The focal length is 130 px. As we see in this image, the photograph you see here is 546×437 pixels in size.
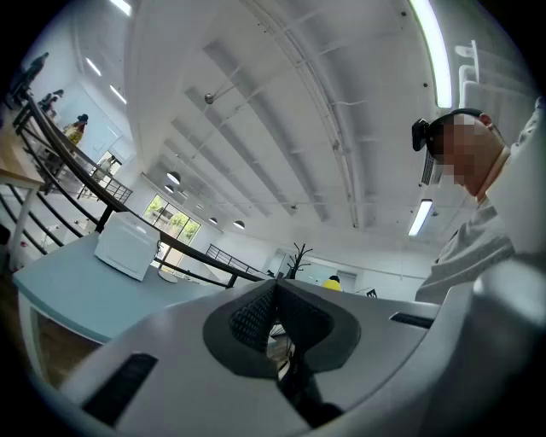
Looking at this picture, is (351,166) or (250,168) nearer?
(351,166)

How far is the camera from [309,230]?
4929 mm

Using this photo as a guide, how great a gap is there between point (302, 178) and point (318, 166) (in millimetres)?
570

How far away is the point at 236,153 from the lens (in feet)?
11.640

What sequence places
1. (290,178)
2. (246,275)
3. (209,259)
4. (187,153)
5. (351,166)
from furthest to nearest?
1. (187,153)
2. (290,178)
3. (351,166)
4. (246,275)
5. (209,259)

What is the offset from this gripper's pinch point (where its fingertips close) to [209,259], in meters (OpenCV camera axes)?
(-0.660, 0.364, 1.072)

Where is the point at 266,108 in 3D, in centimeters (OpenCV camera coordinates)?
(-15.6, -214.8, 209.9)

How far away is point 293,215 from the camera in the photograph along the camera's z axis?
5.553 m

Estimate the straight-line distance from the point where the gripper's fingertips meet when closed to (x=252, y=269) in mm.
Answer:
5827

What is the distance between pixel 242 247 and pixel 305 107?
6.197 meters

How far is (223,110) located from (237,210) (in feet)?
16.571

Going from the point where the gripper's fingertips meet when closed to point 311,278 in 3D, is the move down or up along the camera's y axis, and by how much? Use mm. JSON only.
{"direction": "down", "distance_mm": 2612}

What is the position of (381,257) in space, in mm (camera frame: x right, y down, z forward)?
(3225, 1200, 3135)

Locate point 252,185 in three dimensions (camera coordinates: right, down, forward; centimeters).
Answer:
(-83.7, -124.1, 488.7)

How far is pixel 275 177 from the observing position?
3.963 metres

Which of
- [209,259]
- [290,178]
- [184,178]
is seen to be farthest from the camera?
[184,178]

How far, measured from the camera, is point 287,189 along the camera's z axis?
4.261m

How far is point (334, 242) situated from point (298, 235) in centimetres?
147.5

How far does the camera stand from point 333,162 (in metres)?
2.550

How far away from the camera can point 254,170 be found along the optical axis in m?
3.848

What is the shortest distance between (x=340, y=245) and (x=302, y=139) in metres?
3.427

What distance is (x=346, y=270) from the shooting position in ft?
15.542

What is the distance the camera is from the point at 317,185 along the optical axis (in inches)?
133.43

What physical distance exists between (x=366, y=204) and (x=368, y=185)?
1.425ft

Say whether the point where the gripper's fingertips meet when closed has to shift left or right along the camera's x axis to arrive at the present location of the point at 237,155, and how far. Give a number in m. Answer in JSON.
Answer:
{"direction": "left", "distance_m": 1.161}

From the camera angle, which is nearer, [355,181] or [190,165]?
[355,181]
